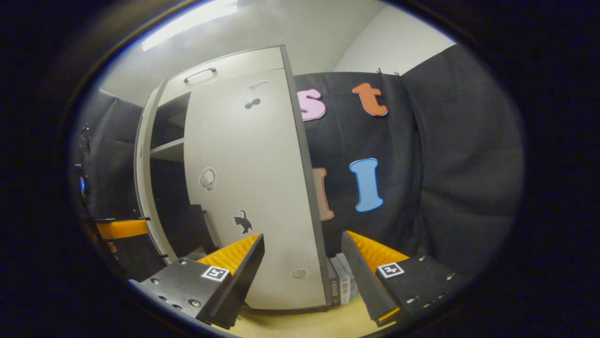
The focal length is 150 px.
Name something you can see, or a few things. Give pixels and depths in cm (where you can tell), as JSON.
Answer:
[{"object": "shelf", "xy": [168, 150]}, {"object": "drawer handle", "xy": [199, 74], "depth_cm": 28.8}]

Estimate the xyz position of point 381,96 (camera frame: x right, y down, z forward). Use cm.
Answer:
(52.2, -55.6, 75.8)

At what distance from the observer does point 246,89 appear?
0.963ft

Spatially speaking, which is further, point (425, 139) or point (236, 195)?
point (425, 139)

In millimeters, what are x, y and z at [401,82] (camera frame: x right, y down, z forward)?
(764, -772, 750)

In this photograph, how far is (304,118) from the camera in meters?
0.784

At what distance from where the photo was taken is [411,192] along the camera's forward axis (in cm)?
71.0

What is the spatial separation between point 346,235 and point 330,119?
766 millimetres

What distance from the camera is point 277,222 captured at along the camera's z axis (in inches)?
11.09

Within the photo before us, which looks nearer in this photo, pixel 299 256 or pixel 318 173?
pixel 299 256

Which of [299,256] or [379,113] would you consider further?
[379,113]

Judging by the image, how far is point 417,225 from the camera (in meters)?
0.709

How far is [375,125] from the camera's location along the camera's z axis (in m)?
0.747

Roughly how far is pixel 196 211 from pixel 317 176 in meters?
0.609

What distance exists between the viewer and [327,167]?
76.3cm

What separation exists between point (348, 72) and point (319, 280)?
1.257 m

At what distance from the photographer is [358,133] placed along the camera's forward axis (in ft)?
2.478

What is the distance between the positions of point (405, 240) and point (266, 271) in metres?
0.953
